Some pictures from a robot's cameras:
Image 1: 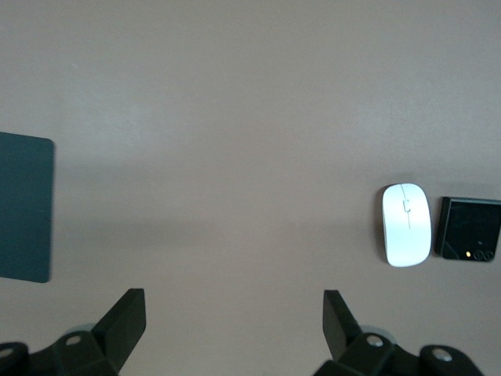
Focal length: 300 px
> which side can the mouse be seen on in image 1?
Right
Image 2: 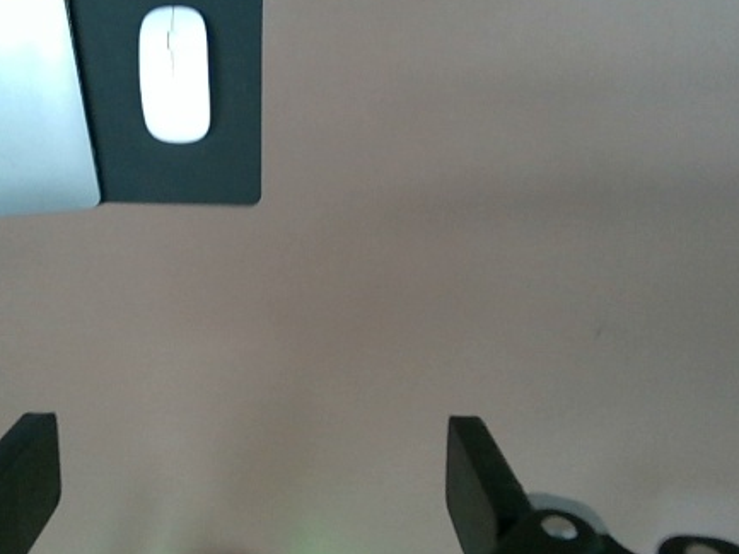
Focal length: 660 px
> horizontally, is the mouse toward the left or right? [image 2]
Left
